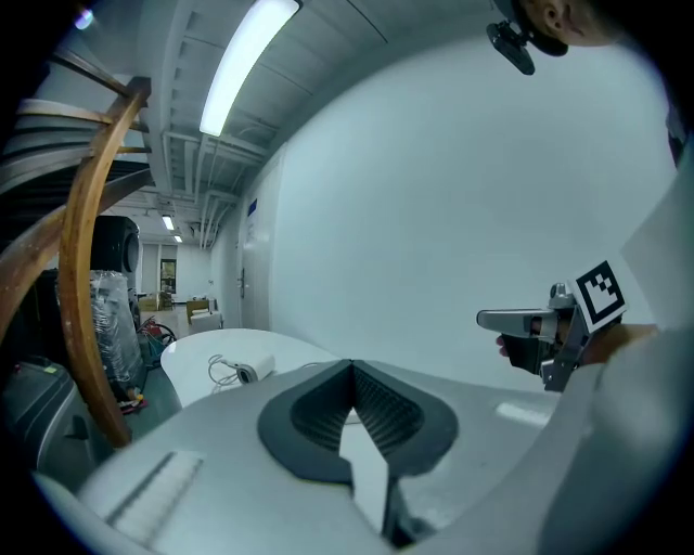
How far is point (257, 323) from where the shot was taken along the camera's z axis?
1.294m

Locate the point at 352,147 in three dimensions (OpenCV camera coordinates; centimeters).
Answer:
(1.7, -55.1, 58.0)

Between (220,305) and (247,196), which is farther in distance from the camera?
(220,305)

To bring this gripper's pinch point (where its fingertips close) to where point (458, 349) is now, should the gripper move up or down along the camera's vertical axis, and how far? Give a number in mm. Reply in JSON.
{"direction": "down", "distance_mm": 126}

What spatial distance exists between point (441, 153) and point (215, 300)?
15.676ft

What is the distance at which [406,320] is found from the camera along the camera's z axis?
17.67 inches

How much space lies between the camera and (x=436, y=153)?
0.375 m

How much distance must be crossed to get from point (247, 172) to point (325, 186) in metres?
1.887

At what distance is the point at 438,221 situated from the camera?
390 millimetres

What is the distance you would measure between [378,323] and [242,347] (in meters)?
0.595

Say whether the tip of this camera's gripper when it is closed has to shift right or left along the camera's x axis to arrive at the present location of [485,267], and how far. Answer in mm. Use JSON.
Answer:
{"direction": "right", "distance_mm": 311}

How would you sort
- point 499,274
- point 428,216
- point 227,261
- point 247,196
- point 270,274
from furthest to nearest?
1. point 227,261
2. point 247,196
3. point 270,274
4. point 428,216
5. point 499,274

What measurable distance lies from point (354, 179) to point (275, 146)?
1.192 m

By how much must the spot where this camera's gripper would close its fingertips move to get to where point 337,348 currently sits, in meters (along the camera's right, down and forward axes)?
(-0.053, 0.225, 0.515)

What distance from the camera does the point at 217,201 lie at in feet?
6.282

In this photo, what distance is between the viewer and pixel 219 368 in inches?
17.12

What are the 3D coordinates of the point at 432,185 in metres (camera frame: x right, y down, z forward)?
(0.232, -0.261, 0.394)

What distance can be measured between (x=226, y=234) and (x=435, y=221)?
321.0cm

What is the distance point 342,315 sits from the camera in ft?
2.002

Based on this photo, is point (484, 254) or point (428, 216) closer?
point (484, 254)

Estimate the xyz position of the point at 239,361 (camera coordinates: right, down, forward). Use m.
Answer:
(-0.401, 0.302, 0.497)

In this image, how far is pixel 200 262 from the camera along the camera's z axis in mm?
3641

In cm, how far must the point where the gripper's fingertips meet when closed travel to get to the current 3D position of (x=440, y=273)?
36.6

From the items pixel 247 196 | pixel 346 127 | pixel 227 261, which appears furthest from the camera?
pixel 227 261

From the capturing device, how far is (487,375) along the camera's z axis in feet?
0.973

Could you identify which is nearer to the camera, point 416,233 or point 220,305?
point 416,233

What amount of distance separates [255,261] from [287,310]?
2.309ft
